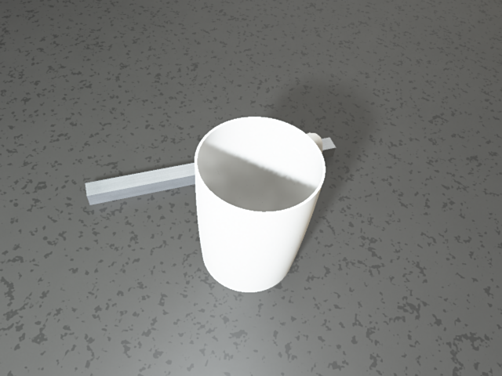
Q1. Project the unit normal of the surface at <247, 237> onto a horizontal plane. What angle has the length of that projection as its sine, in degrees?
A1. ~89°

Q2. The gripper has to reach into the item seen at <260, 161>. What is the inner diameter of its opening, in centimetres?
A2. ~7 cm

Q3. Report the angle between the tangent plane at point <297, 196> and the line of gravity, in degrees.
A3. ~2°

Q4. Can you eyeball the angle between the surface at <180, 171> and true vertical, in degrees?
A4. ~90°

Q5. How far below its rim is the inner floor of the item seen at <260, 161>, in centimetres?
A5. ~9 cm

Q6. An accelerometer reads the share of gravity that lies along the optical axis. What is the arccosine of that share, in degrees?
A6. ~39°

